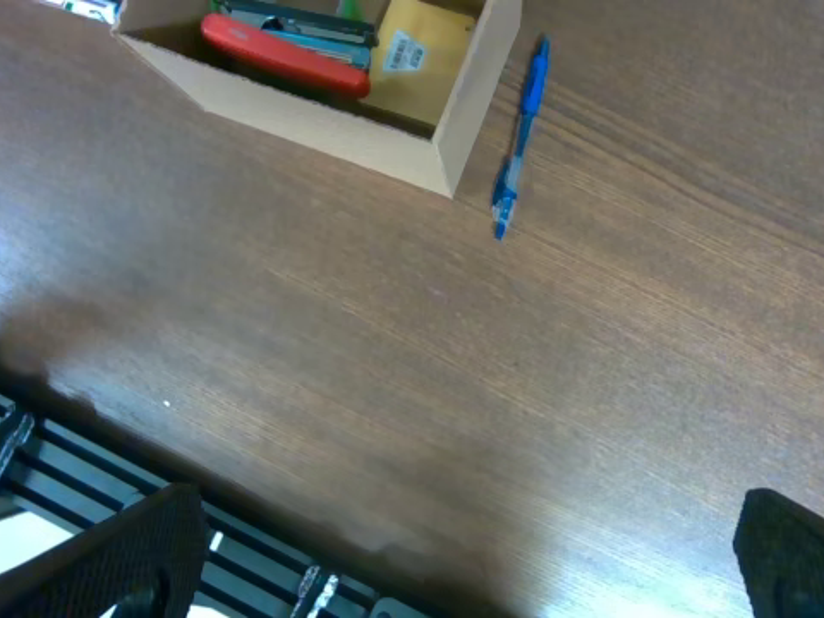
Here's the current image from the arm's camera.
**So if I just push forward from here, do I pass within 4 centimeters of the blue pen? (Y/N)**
Y

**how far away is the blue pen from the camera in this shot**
38.1 centimeters

